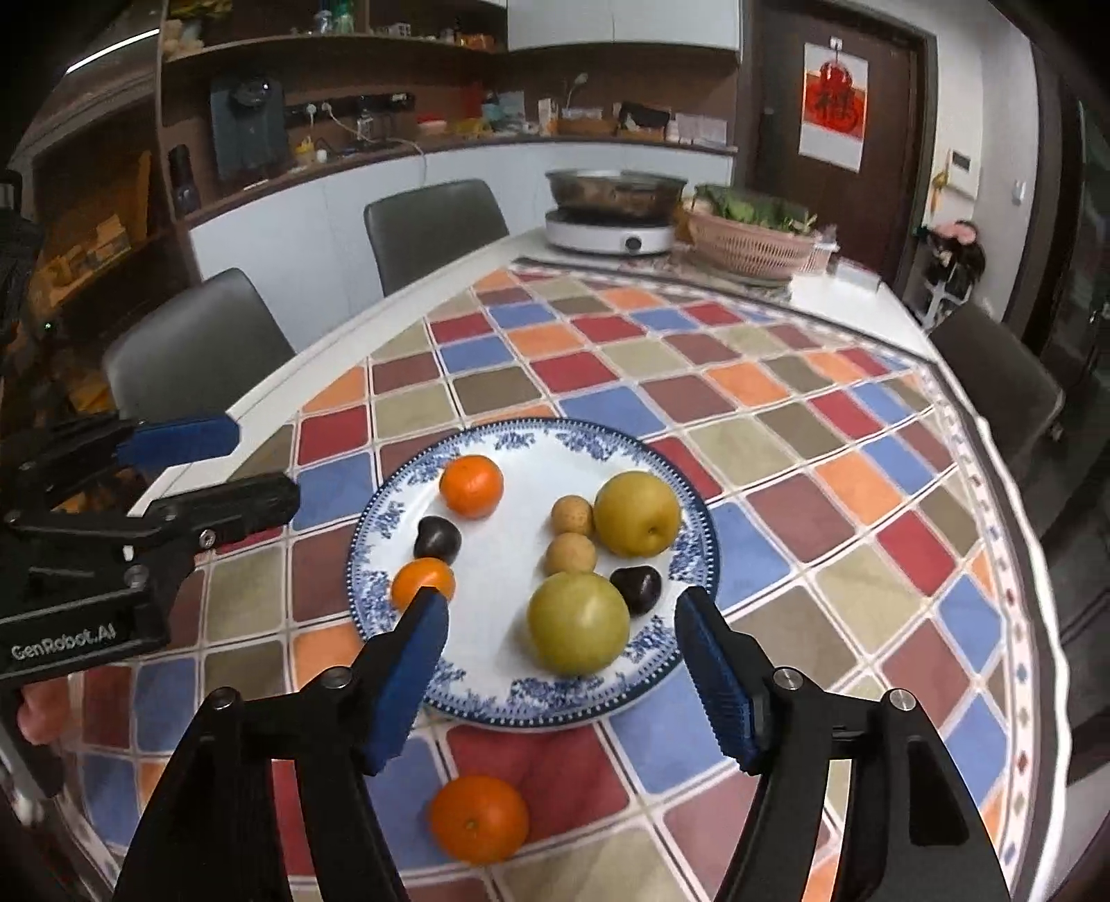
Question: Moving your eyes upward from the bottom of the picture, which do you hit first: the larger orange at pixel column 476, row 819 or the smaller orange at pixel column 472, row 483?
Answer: the larger orange

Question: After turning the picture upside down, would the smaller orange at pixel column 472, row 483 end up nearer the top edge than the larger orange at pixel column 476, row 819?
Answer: no

